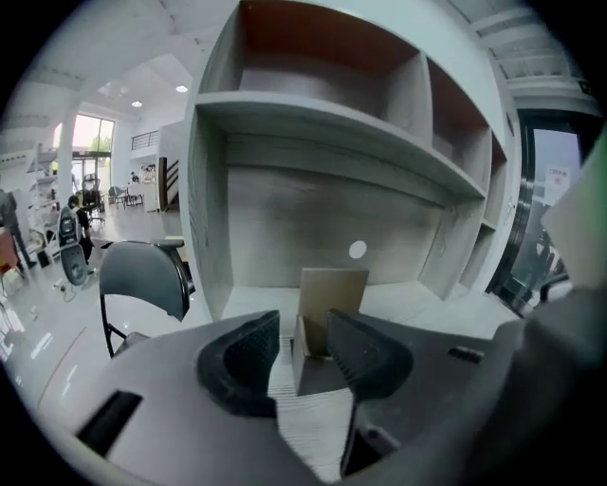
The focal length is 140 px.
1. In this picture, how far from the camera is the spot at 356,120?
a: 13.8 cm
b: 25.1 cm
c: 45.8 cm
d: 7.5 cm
a
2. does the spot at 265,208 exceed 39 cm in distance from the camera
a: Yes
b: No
b
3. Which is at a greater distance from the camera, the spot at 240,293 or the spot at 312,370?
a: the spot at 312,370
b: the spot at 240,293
b
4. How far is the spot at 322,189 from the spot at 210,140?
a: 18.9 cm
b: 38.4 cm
a
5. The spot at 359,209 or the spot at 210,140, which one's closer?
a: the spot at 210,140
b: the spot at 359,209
a
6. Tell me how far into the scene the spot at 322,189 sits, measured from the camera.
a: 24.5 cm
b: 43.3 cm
a
